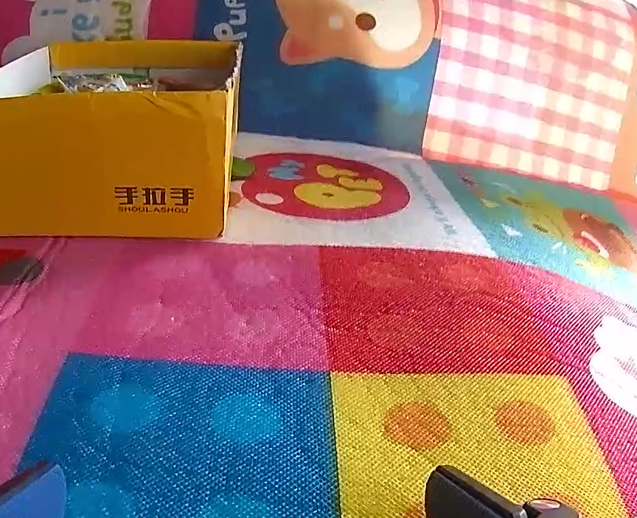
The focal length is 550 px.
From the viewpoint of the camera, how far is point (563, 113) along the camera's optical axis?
0.470m

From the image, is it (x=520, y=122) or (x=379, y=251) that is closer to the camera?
(x=379, y=251)

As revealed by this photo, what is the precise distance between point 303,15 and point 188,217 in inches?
9.59

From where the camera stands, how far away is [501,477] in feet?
0.547

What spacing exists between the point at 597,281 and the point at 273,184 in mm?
214

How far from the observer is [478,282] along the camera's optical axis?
27.4 cm

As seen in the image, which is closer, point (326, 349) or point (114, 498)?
point (114, 498)

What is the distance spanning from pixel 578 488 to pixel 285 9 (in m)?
0.401

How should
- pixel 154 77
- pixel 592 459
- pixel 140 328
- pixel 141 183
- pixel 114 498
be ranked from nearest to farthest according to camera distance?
pixel 114 498
pixel 592 459
pixel 140 328
pixel 141 183
pixel 154 77

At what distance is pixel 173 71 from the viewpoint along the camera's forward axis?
0.415m

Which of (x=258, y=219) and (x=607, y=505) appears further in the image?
(x=258, y=219)

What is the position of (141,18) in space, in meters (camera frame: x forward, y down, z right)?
(0.413, -0.204, -0.138)

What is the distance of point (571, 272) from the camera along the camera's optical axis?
1.028 feet

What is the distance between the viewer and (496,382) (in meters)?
0.210

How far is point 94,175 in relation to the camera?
257 millimetres

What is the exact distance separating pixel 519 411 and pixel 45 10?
18.08 inches

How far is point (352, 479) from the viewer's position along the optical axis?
161 mm

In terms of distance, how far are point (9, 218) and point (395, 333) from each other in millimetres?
204

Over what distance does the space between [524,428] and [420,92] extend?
333 mm

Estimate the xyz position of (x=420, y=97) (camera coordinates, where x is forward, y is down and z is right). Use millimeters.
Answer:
(453, -138, 88)

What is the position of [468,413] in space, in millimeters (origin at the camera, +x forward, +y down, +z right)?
(193, 55, 56)

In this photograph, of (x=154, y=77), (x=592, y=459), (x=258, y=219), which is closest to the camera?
(x=592, y=459)

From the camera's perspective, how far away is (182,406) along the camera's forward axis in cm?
17.8
